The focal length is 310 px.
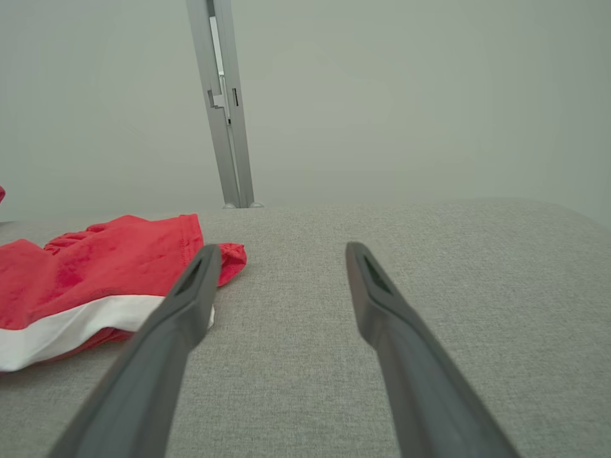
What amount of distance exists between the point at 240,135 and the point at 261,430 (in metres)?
0.605

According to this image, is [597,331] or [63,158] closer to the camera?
[597,331]

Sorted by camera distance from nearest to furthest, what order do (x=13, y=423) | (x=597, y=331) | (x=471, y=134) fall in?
(x=13, y=423), (x=597, y=331), (x=471, y=134)

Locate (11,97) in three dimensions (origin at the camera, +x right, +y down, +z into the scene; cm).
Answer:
(-66.4, -30.0, 62.6)

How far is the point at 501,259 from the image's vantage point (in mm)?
324

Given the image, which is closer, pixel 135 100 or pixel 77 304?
pixel 77 304

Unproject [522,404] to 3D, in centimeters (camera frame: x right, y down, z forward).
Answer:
(12.9, 10.5, 19.8)

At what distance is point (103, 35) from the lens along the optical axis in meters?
0.577

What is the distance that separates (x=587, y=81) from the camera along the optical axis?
2.095ft

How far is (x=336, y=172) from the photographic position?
0.726m

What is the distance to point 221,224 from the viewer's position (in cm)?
40.4

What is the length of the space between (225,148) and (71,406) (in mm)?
589

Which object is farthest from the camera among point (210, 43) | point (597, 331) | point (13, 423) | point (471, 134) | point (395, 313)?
point (471, 134)

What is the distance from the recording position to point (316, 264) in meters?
0.316

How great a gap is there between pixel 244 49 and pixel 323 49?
152 mm

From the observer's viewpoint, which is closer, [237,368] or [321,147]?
[237,368]

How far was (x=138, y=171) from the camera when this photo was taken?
28.31 inches

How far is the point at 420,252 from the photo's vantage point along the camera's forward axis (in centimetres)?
33.5

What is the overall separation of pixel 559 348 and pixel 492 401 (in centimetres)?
7.4

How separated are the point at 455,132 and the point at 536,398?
1.950 feet

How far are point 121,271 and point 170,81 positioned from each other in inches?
21.16

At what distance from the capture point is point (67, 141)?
680 mm

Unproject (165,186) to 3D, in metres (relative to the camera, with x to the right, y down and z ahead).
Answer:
(-0.340, -0.105, 0.738)
